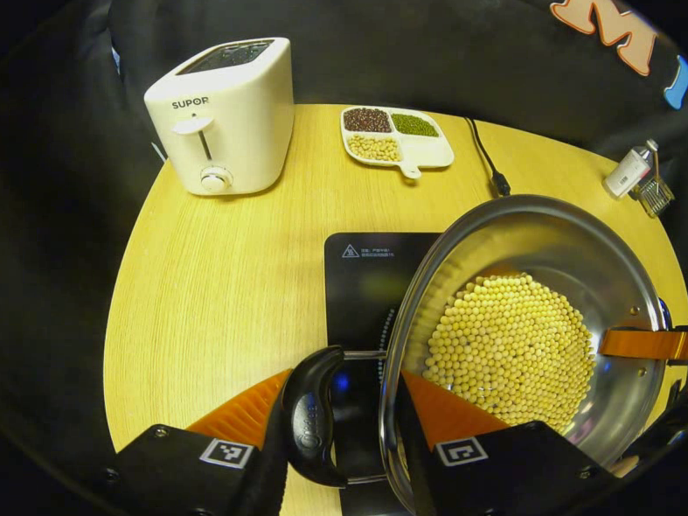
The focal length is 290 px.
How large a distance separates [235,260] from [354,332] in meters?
0.137

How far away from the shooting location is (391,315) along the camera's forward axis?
0.684 feet

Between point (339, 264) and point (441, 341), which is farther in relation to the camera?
point (339, 264)

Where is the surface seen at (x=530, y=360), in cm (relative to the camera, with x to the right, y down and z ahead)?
(14.3, 9.0, 16.6)

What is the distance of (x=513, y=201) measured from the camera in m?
0.144

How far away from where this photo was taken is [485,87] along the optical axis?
349mm

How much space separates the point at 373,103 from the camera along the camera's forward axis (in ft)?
1.327

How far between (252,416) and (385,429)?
0.056 m

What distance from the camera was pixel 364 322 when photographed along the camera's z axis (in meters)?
0.206

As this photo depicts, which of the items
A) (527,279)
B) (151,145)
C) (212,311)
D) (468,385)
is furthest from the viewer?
(151,145)

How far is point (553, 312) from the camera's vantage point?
7.24 inches

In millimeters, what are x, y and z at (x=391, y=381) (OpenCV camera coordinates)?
(20, 61, 110)

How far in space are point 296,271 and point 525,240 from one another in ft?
0.643

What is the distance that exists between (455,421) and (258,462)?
7.1cm

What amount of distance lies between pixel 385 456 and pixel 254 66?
1.057 feet

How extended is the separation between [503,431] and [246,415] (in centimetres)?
9.5

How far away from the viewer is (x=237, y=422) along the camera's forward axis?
0.083 meters

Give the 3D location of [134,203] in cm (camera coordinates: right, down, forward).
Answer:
(-47.1, -13.8, 48.7)

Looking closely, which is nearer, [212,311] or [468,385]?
[468,385]

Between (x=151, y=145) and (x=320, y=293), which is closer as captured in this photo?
(x=320, y=293)

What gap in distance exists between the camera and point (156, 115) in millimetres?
188

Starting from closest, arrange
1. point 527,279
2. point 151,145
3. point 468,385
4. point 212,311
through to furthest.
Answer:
point 468,385, point 527,279, point 212,311, point 151,145

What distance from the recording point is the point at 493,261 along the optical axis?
0.186 metres
